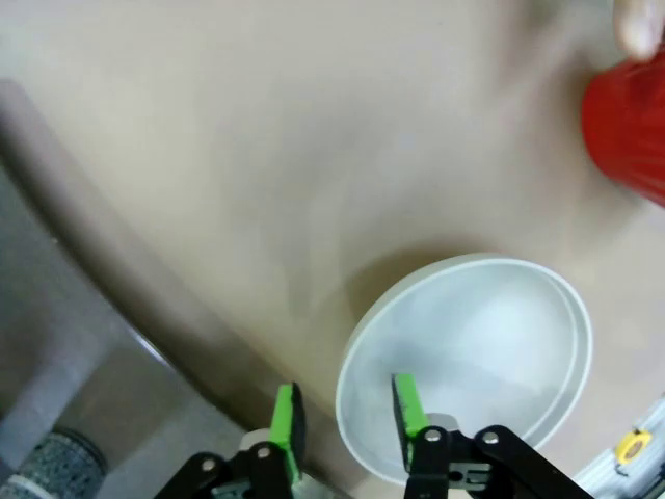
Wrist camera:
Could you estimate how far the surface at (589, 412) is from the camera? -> 0.223m.
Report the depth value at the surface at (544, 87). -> 0.153m.
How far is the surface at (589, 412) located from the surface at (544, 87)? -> 0.236m.
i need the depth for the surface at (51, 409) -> 0.172m.
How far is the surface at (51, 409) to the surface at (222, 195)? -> 0.171m.
